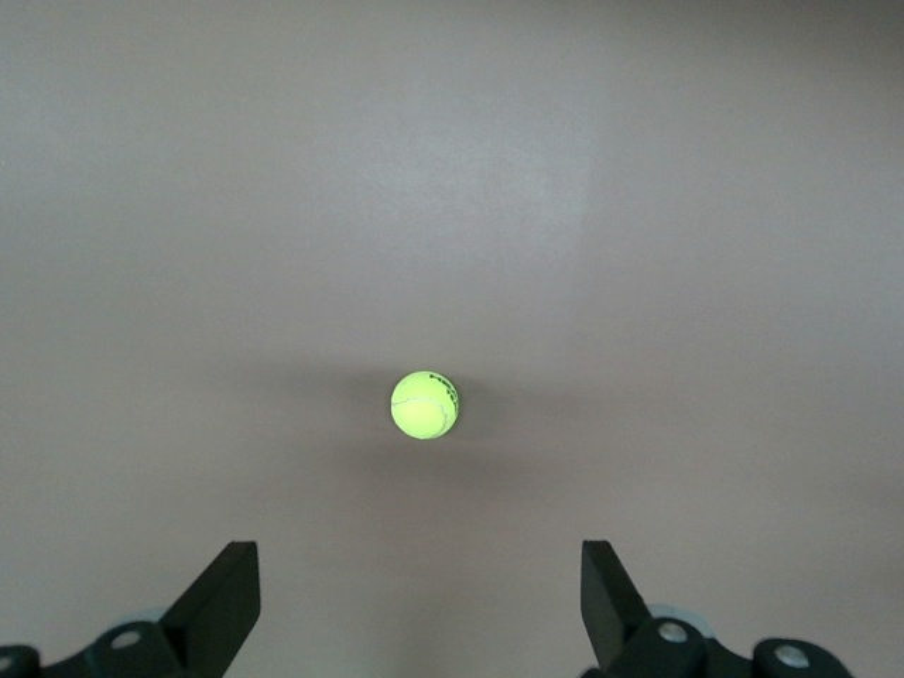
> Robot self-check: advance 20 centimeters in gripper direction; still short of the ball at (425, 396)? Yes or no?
yes
